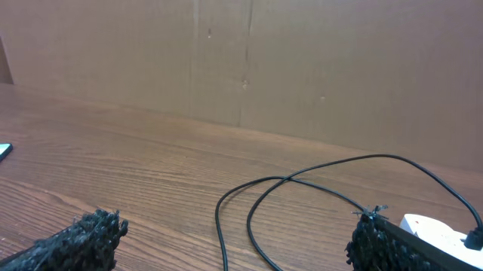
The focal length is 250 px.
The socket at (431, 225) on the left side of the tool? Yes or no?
No.
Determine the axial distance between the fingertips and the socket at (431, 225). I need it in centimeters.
18.3
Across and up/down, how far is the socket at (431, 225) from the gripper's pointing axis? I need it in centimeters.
right 26.4, down 18.4
